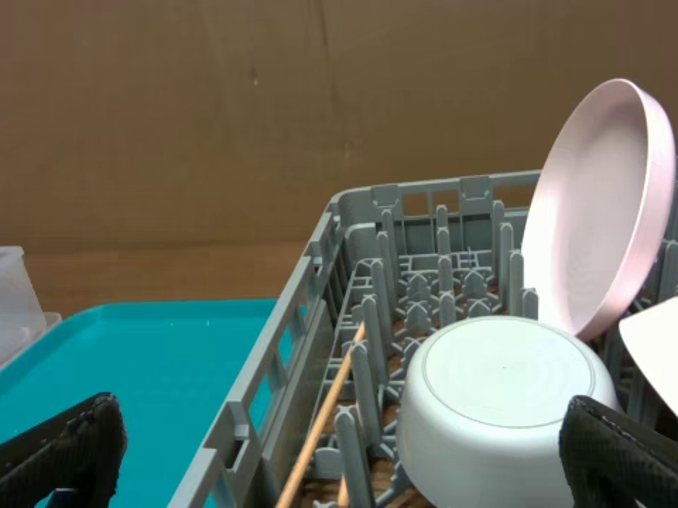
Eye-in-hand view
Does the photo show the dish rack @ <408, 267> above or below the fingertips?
Above.

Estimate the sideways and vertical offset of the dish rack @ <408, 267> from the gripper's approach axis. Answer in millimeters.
Right: 70 millimeters; down: 145 millimeters.

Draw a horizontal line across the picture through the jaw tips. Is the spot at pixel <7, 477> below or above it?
Below.

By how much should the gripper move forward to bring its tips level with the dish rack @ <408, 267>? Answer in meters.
0.36 meters.

